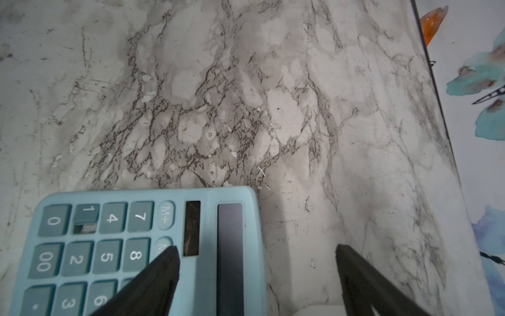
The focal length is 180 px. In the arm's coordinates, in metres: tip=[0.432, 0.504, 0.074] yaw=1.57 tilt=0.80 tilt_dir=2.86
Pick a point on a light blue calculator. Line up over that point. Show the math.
Light blue calculator: pixel (99, 234)
Where the gripper would land: (248, 252)
Offset right in the image ≈ -0.090 m
Offset up in the image ≈ 0.009 m
Image right, in the arm's axes = (cos(yaw), sin(yaw)) = (cos(1.57), sin(1.57)) = (0.001, 1.000)
Image up, in the arm's axes = (-sin(yaw), cos(yaw)) = (-1.000, 0.001)
Move = offset right · image right + offset up · image up = -0.090 · (0.001, 1.000) + 0.009 · (-1.000, 0.001) = (-0.009, -0.090) m
Target = tip + move = (0.432, 0.504) + (-0.009, -0.090) = (0.423, 0.414) m
Length of the move = √((-0.009)² + (-0.090)²) = 0.090 m
Lined up before moving (within 0.02 m)? 0.090 ≥ 0.02, so no
